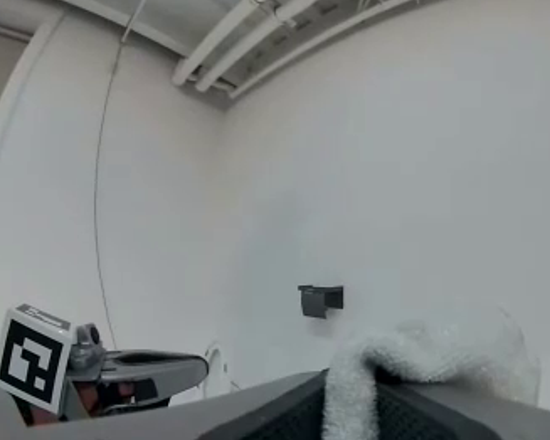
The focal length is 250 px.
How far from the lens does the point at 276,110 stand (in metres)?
1.794

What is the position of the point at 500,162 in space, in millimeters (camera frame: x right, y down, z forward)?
(802, -241, 688)

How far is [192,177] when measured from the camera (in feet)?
6.903

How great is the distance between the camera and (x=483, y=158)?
739 mm

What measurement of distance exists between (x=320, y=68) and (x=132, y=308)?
6.571ft

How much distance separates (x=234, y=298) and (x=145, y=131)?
4.569 feet

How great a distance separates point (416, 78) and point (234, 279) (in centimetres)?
162.2

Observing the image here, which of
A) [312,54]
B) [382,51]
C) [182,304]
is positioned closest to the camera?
[382,51]

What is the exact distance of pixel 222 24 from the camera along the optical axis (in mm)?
1498

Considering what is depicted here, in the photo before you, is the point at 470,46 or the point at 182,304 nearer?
the point at 470,46

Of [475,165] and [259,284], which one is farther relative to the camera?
[259,284]

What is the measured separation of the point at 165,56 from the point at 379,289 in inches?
97.13

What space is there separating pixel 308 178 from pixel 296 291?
61.9 centimetres

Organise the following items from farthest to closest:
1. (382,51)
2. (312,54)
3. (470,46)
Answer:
(312,54) → (382,51) → (470,46)

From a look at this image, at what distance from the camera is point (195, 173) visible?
2.122 meters

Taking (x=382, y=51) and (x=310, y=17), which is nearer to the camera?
(x=382, y=51)

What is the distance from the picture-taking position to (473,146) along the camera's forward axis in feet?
2.547

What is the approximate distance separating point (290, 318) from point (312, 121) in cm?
114.4

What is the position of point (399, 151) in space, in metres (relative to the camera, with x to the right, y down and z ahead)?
(0.535, -0.317, 1.022)

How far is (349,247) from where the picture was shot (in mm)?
1121

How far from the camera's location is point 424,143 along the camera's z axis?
0.937 meters

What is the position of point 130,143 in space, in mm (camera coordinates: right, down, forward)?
(-1063, -554, 1818)

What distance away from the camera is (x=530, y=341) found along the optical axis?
494mm
